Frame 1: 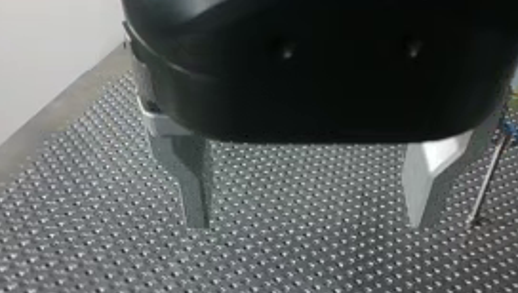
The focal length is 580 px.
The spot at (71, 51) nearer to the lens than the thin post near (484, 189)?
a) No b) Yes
a)
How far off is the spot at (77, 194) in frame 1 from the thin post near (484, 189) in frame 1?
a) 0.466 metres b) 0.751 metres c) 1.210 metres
a)
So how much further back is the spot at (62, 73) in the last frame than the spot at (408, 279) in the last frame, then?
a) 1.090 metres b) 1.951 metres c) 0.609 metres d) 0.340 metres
a)
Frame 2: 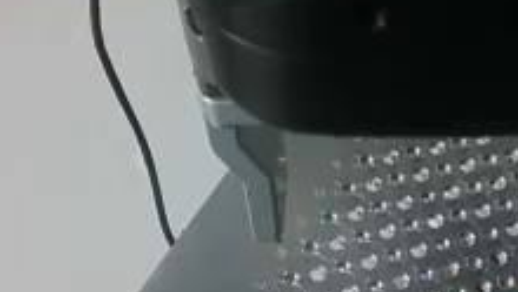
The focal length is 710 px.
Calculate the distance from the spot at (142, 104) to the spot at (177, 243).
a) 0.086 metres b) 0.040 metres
a)
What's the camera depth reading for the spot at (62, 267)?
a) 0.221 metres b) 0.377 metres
b)
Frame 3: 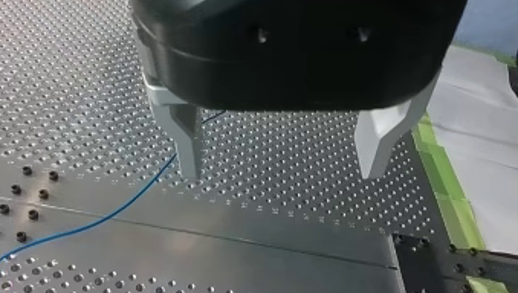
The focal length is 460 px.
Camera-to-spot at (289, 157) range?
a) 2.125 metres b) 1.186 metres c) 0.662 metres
c)
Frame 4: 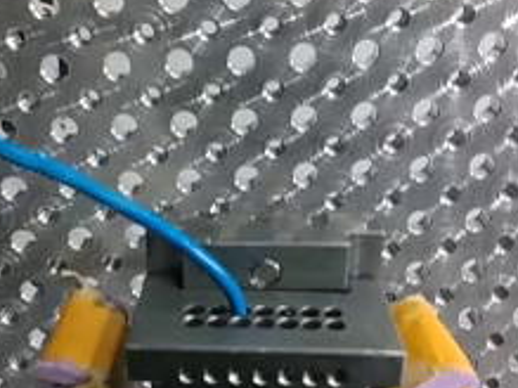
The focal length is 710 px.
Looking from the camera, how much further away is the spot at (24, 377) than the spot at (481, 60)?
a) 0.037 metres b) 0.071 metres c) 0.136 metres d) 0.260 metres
a)
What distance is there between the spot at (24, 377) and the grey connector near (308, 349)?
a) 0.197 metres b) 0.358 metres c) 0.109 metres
a)
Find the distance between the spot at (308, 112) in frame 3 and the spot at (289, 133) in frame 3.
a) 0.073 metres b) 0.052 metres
a)
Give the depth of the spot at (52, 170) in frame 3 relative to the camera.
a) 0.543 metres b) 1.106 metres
a)
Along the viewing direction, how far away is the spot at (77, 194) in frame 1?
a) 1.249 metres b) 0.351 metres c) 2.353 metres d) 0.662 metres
d)
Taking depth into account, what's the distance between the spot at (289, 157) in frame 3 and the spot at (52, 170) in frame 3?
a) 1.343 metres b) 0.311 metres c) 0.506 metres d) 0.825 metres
b)
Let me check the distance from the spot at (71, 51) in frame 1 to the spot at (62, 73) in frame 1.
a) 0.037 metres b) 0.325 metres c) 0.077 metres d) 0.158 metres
c)
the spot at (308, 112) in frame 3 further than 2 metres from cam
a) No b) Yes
a)
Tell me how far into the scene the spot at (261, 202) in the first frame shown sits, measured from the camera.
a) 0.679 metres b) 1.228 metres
a)
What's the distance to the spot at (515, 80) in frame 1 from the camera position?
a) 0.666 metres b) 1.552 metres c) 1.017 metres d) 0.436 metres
c)
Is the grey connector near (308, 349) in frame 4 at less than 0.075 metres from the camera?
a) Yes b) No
b)
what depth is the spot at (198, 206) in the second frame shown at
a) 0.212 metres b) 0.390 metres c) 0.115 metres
b)
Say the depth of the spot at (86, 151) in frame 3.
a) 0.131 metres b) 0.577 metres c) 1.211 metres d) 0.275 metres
b)
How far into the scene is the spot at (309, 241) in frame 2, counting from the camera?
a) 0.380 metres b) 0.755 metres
a)
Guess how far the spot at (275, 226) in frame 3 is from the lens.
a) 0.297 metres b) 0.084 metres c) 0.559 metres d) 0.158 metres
c)
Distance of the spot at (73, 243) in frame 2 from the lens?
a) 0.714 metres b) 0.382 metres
b)
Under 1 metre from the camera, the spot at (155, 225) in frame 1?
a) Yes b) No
a)
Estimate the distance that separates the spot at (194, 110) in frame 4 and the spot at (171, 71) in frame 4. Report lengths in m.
0.014 metres
